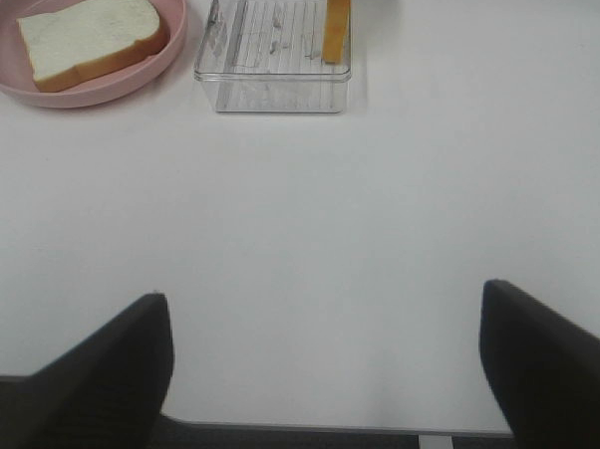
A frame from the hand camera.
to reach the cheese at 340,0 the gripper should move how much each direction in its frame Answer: 0.025 m right, 0.073 m up and 0.354 m forward in the hand's frame.
